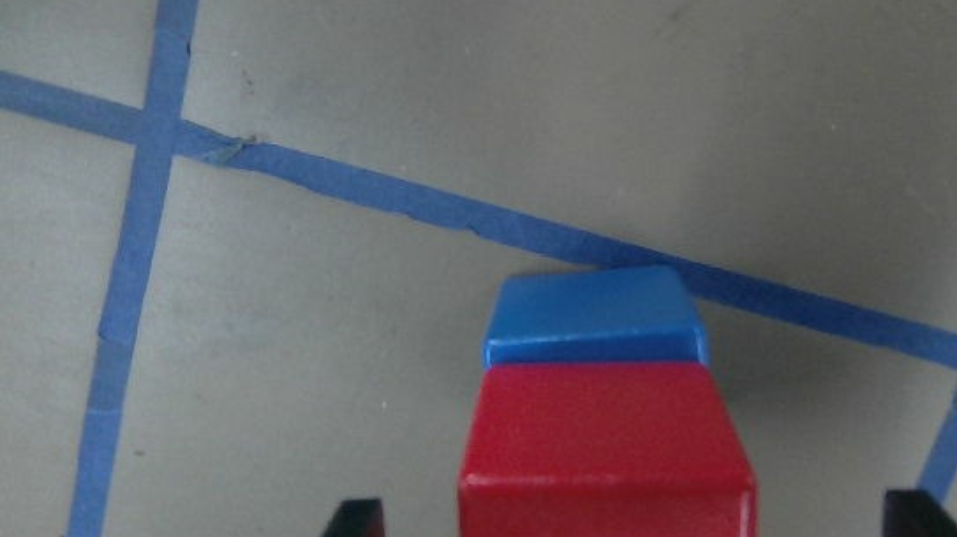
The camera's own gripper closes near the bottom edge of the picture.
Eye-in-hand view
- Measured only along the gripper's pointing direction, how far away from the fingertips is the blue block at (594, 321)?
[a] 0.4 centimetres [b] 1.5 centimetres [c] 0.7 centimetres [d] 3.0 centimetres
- d
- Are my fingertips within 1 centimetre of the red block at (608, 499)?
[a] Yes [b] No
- b
